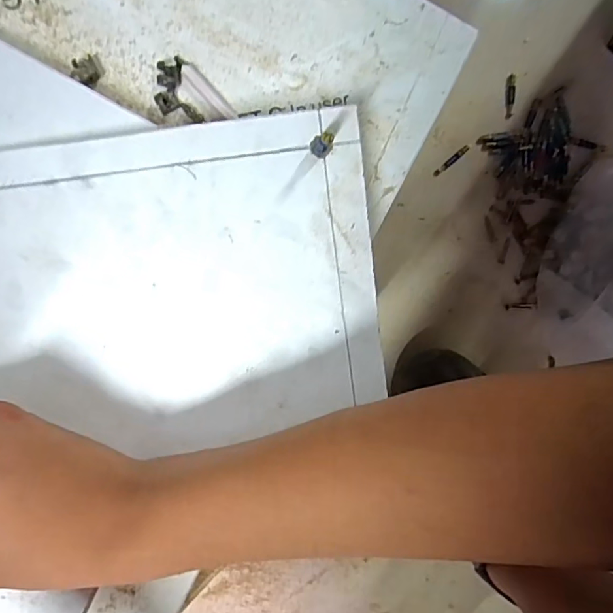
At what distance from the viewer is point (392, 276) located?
1.783 feet

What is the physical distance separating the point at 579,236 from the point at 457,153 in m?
0.145

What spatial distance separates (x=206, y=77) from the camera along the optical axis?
0.296m

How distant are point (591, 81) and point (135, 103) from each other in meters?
0.454

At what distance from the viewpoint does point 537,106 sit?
512 mm

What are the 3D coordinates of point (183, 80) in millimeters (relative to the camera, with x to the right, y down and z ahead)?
(-71, -132, 294)

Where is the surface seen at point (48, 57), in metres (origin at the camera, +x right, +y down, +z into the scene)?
(-0.148, -0.143, 0.290)

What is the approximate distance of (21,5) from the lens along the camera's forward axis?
285mm

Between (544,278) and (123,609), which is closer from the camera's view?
(123,609)

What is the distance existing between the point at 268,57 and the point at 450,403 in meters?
0.223

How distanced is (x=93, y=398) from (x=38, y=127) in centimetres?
15.3

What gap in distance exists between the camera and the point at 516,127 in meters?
0.514

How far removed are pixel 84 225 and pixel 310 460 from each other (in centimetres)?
17.1

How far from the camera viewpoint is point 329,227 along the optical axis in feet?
0.909

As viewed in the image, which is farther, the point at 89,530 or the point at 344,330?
the point at 344,330

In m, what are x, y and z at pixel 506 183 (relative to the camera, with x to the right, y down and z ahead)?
(0.207, -0.127, 0.525)

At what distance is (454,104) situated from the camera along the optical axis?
0.510 metres

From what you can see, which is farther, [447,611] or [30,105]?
[447,611]

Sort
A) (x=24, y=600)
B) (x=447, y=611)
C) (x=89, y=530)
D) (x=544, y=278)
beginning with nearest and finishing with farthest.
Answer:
(x=89, y=530) → (x=24, y=600) → (x=544, y=278) → (x=447, y=611)

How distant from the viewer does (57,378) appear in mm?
280

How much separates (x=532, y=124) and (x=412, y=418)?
431 millimetres

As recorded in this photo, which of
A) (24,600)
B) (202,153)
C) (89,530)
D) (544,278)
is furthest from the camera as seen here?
(544,278)

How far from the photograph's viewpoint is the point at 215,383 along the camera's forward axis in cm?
28.8
